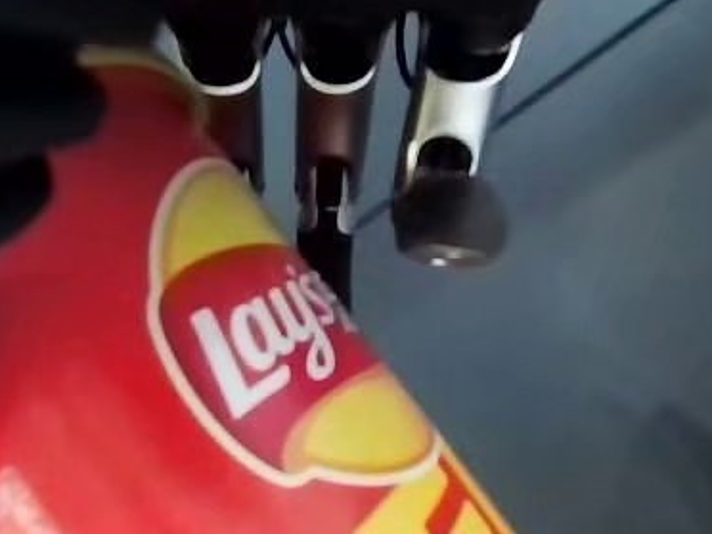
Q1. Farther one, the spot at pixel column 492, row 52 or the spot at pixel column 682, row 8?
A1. spot at pixel column 682, row 8

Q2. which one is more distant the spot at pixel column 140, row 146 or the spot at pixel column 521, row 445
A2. spot at pixel column 521, row 445

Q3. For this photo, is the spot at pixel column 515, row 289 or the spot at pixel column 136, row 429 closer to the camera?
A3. spot at pixel column 136, row 429

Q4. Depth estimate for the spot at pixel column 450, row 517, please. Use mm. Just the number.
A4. 84

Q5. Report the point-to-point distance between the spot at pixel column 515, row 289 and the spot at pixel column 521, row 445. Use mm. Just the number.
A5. 93

